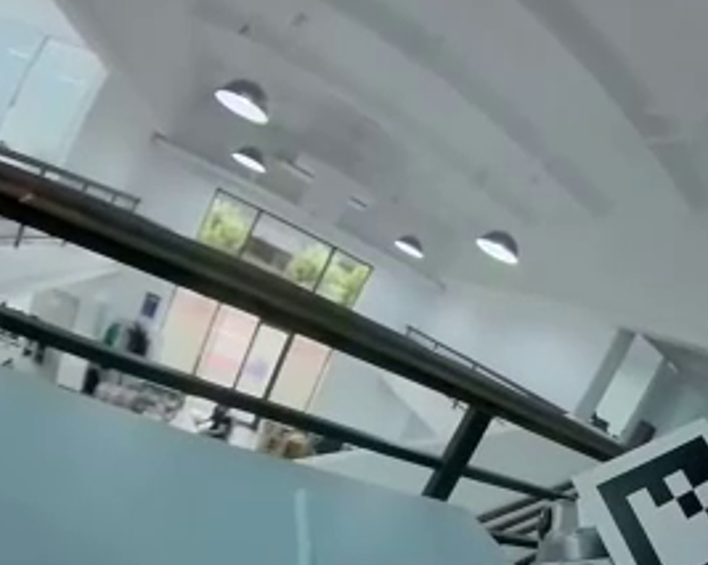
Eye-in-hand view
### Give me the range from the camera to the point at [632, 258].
14.4 feet

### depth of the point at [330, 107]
19.8 feet

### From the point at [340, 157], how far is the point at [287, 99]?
4.3 feet

